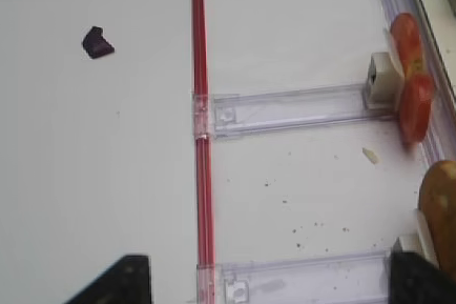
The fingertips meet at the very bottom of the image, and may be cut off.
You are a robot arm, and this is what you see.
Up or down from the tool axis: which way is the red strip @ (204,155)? down
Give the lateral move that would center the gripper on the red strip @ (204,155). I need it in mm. left: 45 mm
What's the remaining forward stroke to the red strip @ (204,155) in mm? 258 mm
